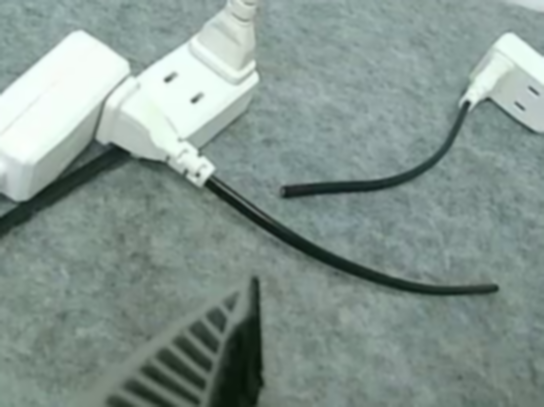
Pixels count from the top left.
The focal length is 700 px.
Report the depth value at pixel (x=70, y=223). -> 221 millimetres
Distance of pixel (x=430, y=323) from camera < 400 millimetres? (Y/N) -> Y
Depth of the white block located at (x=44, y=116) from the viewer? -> 204 millimetres
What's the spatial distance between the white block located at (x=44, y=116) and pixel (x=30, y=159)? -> 14 millimetres
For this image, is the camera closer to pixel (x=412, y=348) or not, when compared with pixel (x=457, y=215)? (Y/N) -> Y
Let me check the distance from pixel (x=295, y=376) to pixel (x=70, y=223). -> 83 millimetres
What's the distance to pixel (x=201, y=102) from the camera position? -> 247 millimetres
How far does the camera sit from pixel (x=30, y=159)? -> 199 millimetres
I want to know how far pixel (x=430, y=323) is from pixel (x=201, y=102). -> 113 millimetres
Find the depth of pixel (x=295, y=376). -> 216 millimetres
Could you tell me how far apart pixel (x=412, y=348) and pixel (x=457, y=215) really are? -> 77 millimetres
